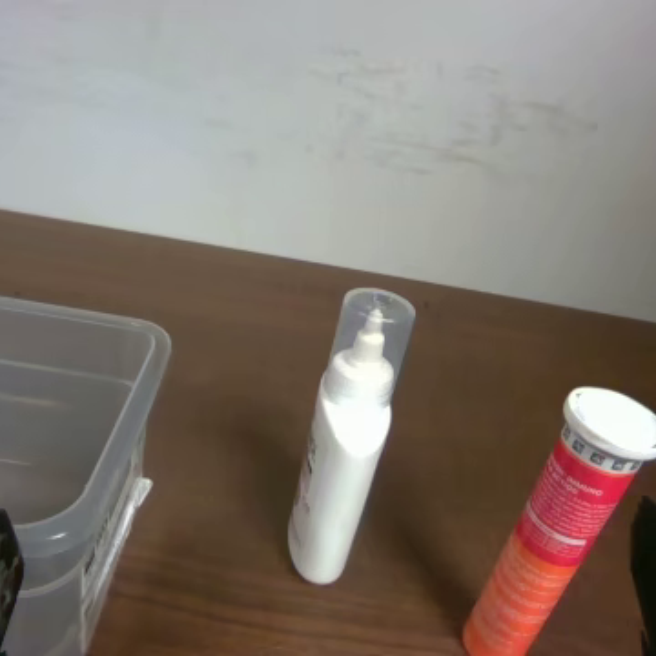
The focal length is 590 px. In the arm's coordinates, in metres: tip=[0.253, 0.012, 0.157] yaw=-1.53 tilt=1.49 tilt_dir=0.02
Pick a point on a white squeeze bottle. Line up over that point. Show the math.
White squeeze bottle: pixel (347, 443)
Where the gripper would land: below the image
Gap right in the image ≈ 0.031 m
Gap up in the image ≈ 0.118 m
Image right, in the arm's axes = (cos(yaw), sin(yaw)) = (cos(-1.53), sin(-1.53)) = (0.041, -0.999)
Image up, in the arm's axes = (-sin(yaw), cos(yaw)) = (0.999, 0.041)
Move = gap right × image right + gap up × image up = 0.031 × (0.041, -0.999) + 0.118 × (0.999, 0.041) = (0.119, -0.026) m
Goal = tip + move = (0.253, 0.012) + (0.119, -0.026) = (0.372, -0.014) m
Length of the move = √(0.119² + (-0.026)²) = 0.122 m
Lined up before moving (within 0.02 m)? 0.122 ≥ 0.02, so no
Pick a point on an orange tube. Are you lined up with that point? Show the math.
Orange tube: pixel (565, 525)
Where the gripper would land: below the image
Gap right in the image ≈ 0.110 m
Gap up in the image ≈ 0.086 m
Image right, in the arm's axes = (cos(yaw), sin(yaw)) = (cos(-1.53), sin(-1.53)) = (0.041, -0.999)
Image up, in the arm's axes = (-sin(yaw), cos(yaw)) = (0.999, 0.041)
Move = gap right × image right + gap up × image up = 0.110 × (0.041, -0.999) + 0.086 × (0.999, 0.041) = (0.090, -0.106) m
Goal = tip + move = (0.253, 0.012) + (0.090, -0.106) = (0.343, -0.094) m
Length of the move = √(0.090² + (-0.106)²) = 0.139 m
Lined up (within 0.02 m)? 0.139 ≥ 0.02, so no
